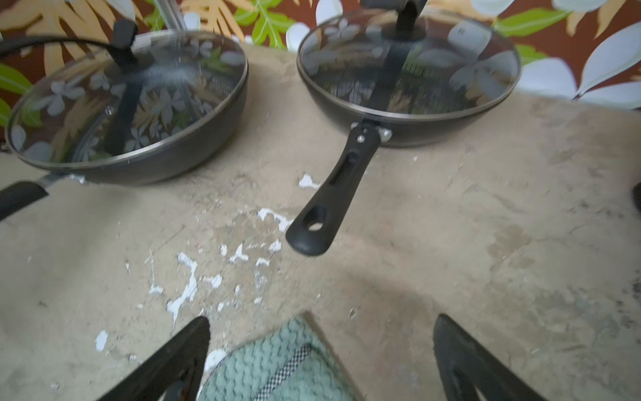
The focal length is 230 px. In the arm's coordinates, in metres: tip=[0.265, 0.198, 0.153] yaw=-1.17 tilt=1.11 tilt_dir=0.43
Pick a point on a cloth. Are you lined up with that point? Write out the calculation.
Cloth: pixel (277, 371)
Going straight down, the gripper lands at: (329, 356)
Offset right in the picture ≈ -0.045 m
Offset up in the picture ≈ -0.011 m
Picture right, in the arm's axes = (cos(yaw), sin(yaw)) = (cos(-1.17), sin(-1.17)) = (0.390, -0.921)
Picture up, in the arm's axes = (-sin(yaw), cos(yaw)) = (0.921, 0.390)
Move = offset right × picture right + offset up × picture up = -0.045 × (0.390, -0.921) + (-0.011) × (0.921, 0.390) = (-0.028, 0.037) m
Goal = tip + move = (0.265, 0.198) + (-0.028, 0.037) = (0.237, 0.235) m
Distance to move = √((-0.028)² + 0.037²) = 0.046 m
Lined up (within 0.02 m)? 0.046 ≥ 0.02, so no
